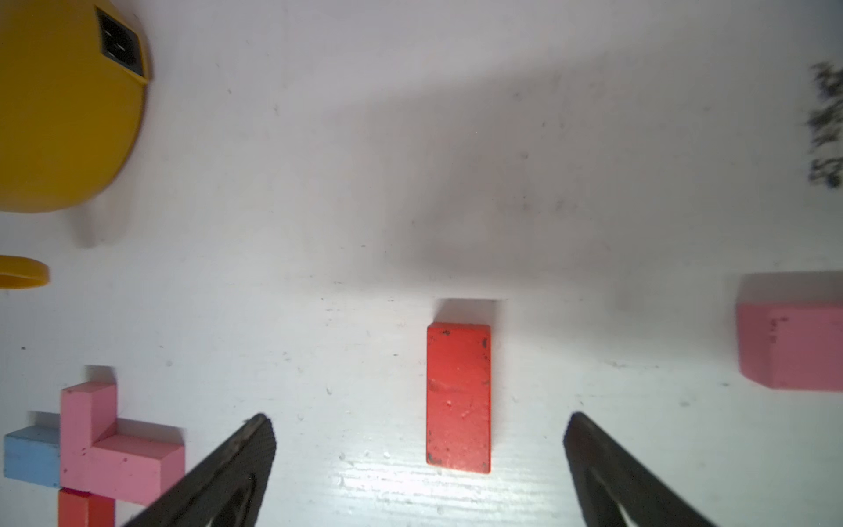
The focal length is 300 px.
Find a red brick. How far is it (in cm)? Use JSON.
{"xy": [457, 396], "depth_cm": 13.5}
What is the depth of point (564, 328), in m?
0.140
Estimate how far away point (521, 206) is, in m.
0.146
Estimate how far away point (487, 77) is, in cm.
15.1
